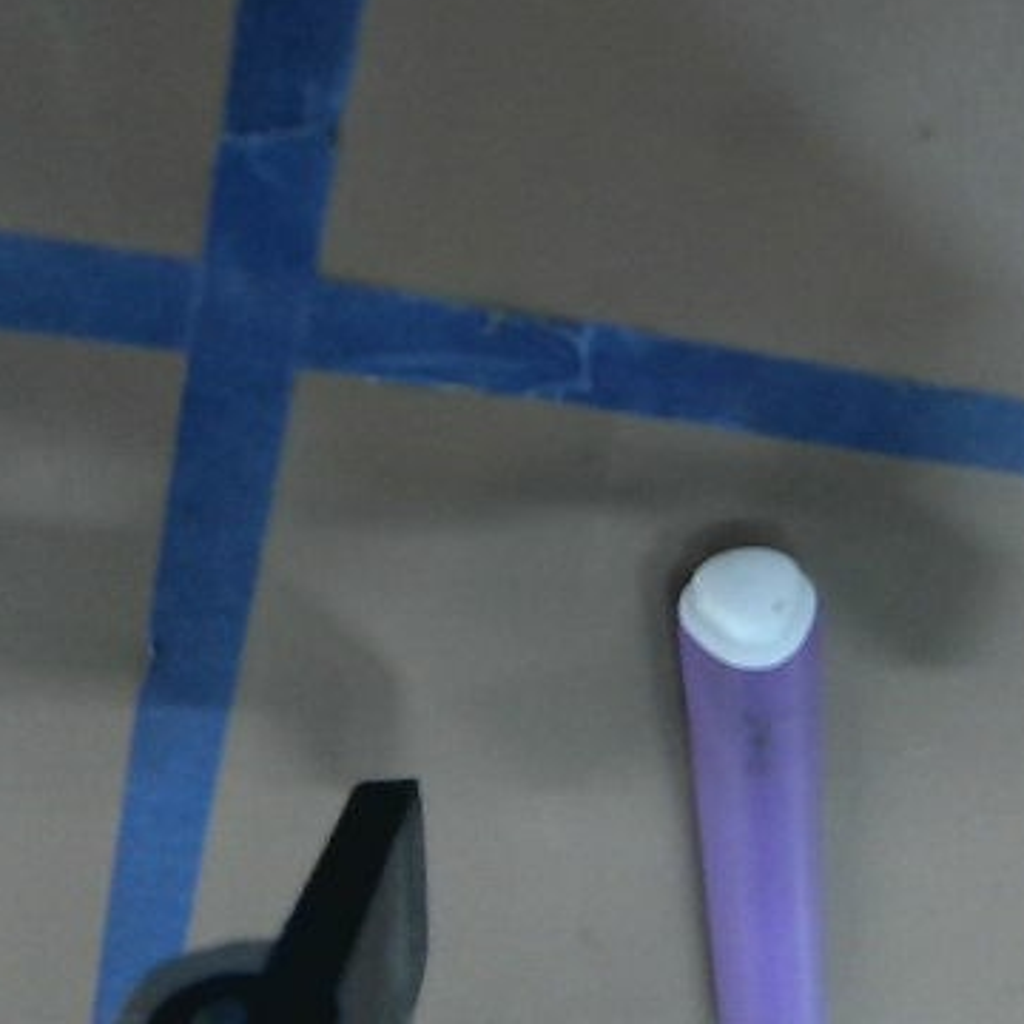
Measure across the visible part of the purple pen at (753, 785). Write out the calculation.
Physical size ≈ 1.7 cm
Opposite edges: (692, 787), (820, 784)
Size in the image = √((820 - 692)² + (787 - 784)²) = 128 px
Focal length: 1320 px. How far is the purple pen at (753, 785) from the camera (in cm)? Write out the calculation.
Distance = focal length · physical size / size in the image = 1320 · 1.7 / 128 = 17.5 cm
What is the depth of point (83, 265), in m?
0.127
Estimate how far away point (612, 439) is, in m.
0.148
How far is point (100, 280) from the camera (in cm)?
12.9
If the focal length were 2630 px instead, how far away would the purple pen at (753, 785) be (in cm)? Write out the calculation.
Distance = focal length · physical size / size in the image = 2630 · 1.7 / 128 = 34.9 cm
